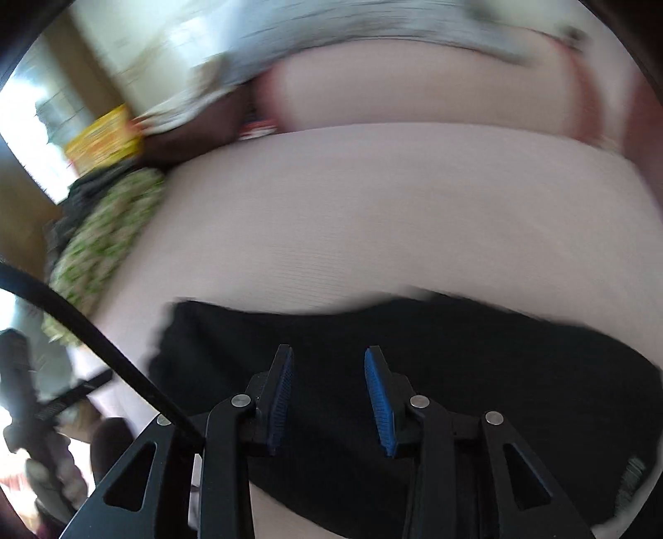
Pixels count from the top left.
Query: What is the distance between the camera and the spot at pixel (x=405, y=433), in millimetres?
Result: Approx. 67 mm.
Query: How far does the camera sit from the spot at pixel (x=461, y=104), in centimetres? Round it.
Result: Approx. 33 cm.
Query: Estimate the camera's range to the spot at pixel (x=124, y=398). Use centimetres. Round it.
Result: Approx. 26 cm.
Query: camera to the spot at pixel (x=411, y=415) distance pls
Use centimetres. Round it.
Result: Approx. 7 cm.
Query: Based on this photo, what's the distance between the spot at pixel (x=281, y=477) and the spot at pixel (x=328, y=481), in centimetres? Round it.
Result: Approx. 4 cm.
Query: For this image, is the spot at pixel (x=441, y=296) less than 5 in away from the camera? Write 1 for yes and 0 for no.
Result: 0
